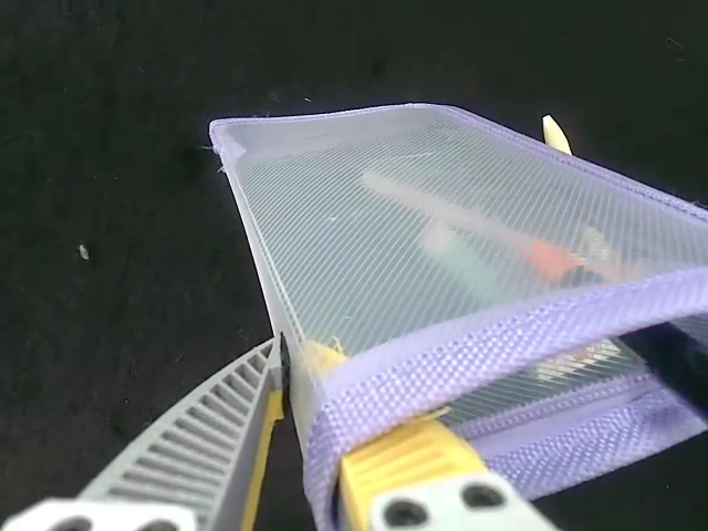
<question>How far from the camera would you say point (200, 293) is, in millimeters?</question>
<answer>266 millimeters.</answer>
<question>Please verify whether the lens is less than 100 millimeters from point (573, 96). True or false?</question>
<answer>False.</answer>
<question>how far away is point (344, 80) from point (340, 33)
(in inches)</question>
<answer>1 inch.</answer>
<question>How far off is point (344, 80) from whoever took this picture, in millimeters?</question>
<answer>275 millimeters.</answer>
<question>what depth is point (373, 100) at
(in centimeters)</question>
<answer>28 centimeters.</answer>
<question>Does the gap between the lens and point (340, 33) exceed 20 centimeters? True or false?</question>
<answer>True.</answer>
